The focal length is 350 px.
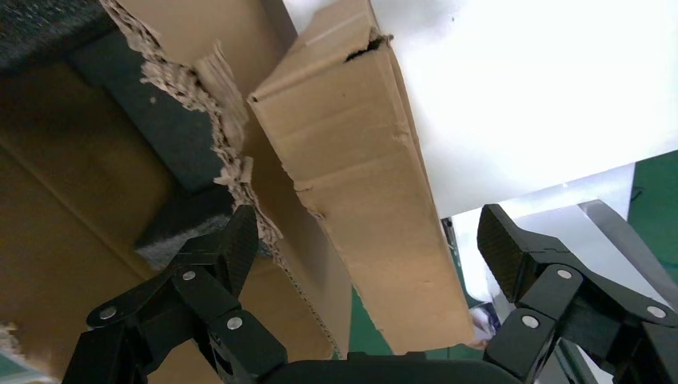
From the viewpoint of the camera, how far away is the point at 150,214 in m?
0.480

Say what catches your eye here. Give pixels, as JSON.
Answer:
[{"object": "small box", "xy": [360, 184]}]

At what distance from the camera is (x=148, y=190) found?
48.4 centimetres

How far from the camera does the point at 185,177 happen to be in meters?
0.502

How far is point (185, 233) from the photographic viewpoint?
0.412 metres

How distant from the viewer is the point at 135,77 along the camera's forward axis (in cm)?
41.6

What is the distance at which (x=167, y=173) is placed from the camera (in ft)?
1.652
